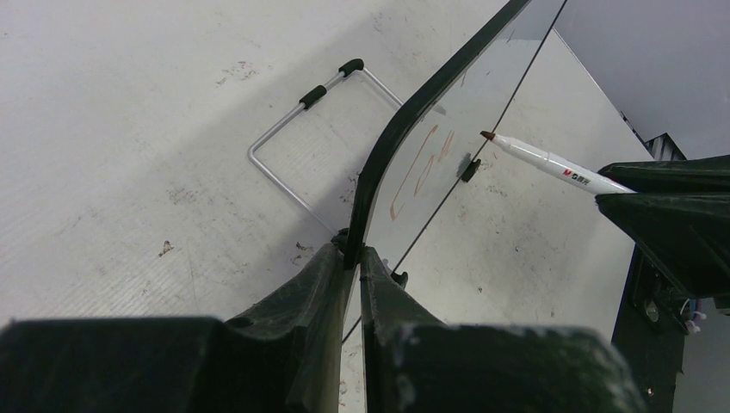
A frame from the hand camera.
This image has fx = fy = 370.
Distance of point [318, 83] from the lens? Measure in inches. 13.6
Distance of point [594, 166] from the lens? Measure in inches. 21.7
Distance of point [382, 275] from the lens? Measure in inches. 4.2
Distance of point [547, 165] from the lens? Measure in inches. 7.5
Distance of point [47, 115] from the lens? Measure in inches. 9.3
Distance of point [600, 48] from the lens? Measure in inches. 26.0
